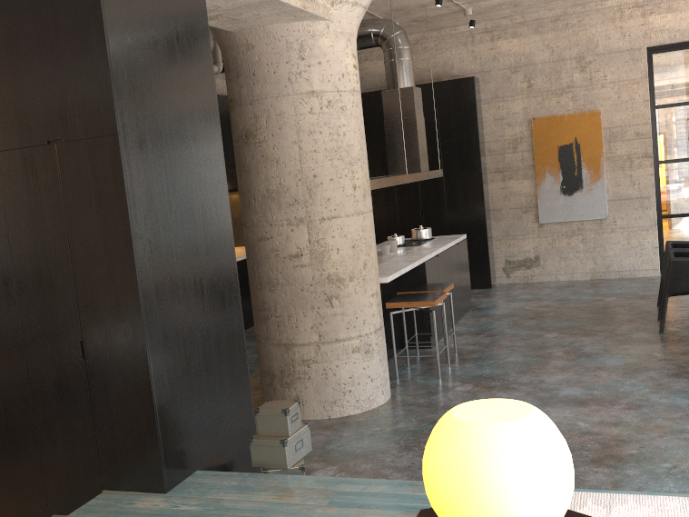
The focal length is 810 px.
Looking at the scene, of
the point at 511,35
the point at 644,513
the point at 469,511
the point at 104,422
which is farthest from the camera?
the point at 511,35

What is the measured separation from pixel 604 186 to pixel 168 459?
8.96m

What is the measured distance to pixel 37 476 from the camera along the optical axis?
408cm

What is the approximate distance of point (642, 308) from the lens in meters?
9.28

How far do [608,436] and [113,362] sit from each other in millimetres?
3275

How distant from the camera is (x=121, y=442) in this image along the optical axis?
3.88 metres

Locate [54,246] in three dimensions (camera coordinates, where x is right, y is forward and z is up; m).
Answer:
(-1.41, 3.85, 0.06)

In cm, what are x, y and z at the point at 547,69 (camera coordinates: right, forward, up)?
(284, 1145, 265)

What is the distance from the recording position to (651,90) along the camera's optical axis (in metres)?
11.2

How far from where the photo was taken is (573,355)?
7.49 metres

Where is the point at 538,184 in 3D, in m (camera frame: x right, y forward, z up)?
(2.77, 11.68, 1.05)

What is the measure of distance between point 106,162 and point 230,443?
1.73 metres

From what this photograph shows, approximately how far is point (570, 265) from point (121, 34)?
9142mm

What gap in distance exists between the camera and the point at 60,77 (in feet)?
12.2

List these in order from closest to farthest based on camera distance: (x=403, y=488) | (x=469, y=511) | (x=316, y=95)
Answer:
(x=469, y=511) → (x=403, y=488) → (x=316, y=95)

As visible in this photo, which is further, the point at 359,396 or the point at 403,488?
the point at 359,396

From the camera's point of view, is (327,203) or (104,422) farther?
(327,203)

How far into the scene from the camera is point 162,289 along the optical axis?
12.8 ft

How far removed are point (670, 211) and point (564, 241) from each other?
4.80 ft

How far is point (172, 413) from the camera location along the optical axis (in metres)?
3.93

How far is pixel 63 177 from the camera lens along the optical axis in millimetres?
3775

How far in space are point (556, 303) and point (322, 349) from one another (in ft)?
15.8

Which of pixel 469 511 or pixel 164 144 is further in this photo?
pixel 164 144
